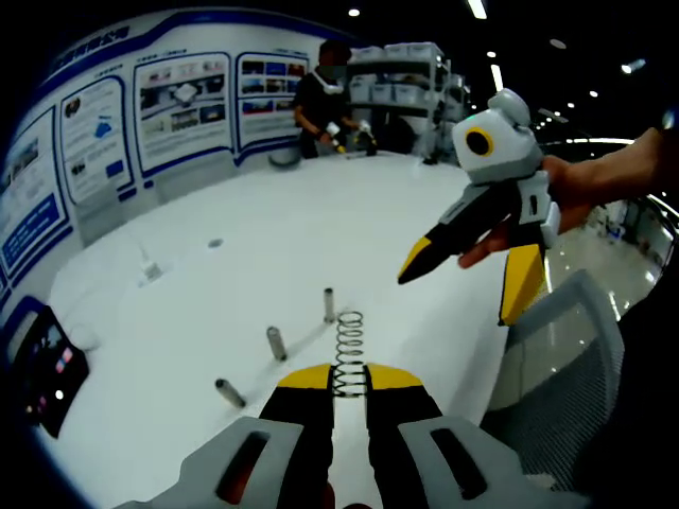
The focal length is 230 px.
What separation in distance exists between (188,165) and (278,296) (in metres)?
0.893

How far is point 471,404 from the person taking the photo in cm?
19.5

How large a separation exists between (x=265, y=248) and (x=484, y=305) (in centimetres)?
43.9

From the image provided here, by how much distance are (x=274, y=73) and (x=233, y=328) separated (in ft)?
8.433

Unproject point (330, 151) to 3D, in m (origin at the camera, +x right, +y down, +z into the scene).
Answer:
(-0.090, -0.767, 1.461)

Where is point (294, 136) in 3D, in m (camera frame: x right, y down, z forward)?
(-0.578, -1.465, 2.345)

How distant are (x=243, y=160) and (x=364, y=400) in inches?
93.94

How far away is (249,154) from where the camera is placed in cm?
202.7

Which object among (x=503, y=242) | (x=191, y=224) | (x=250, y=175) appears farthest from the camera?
(x=250, y=175)

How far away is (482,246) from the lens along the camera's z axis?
0.188m

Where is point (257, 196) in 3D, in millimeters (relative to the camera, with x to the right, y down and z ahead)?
(-301, -221, 728)

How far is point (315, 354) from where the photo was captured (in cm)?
26.4

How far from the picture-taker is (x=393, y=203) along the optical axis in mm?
688

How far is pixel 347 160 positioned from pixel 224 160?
27.86 inches

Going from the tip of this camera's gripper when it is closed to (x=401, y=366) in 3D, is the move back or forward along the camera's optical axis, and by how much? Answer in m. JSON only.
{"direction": "forward", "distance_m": 0.134}

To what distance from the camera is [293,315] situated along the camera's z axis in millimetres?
315

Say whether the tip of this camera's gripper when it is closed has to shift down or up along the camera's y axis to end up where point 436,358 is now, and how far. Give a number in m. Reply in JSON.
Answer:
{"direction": "down", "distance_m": 0.070}

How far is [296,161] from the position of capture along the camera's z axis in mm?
1046

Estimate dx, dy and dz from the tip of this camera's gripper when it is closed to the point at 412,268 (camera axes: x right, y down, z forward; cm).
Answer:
(6.0, -5.0, 8.6)

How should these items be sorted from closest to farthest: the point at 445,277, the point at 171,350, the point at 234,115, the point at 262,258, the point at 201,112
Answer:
the point at 171,350 → the point at 445,277 → the point at 262,258 → the point at 201,112 → the point at 234,115

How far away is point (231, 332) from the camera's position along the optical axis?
280 mm

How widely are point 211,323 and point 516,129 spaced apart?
429 mm

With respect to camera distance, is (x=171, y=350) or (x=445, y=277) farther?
(x=445, y=277)

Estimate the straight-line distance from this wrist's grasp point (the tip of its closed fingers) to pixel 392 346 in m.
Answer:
0.179

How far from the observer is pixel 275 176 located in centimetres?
95.9

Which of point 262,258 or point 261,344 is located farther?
point 262,258

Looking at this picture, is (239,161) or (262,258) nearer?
(262,258)
